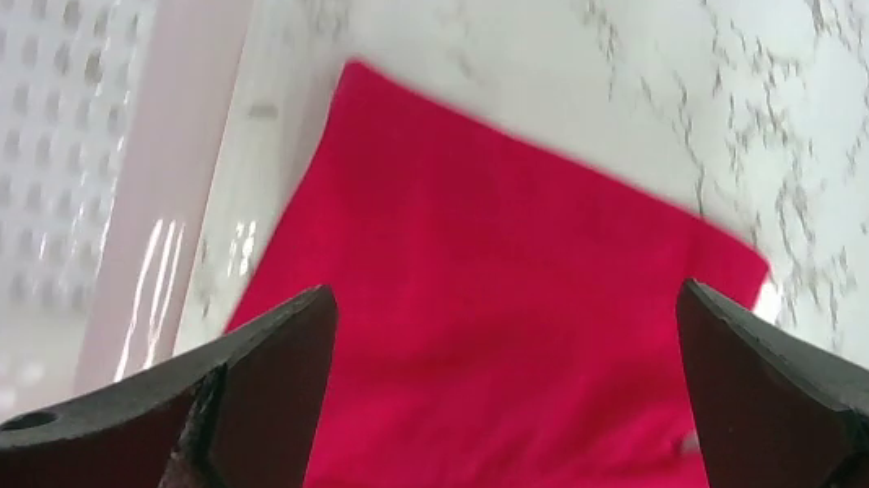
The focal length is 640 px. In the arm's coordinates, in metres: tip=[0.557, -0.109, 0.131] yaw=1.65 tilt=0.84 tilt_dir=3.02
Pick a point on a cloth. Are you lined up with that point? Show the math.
Cloth: at (498, 467)
Going straight down, the gripper lands at: (451, 255)
Offset right in the image ≈ 0.019 m
Offset up in the image ≈ -0.088 m
Image right, in the arm's axes = (cos(yaw), sin(yaw)) = (cos(1.65), sin(1.65)) = (-0.079, 0.997)
Image up, in the arm's axes = (-sin(yaw), cos(yaw)) = (-0.997, -0.079)
Move = offset right × image right + offset up × image up = 0.019 × (-0.079, 0.997) + (-0.088) × (-0.997, -0.079) = (0.086, 0.026) m
Goal = tip + move = (0.557, -0.109) + (0.086, 0.026) = (0.643, -0.083) m
Distance to move = √(0.086² + 0.026²) = 0.090 m
Lined up (within 0.02 m)? 0.090 ≥ 0.02, so no
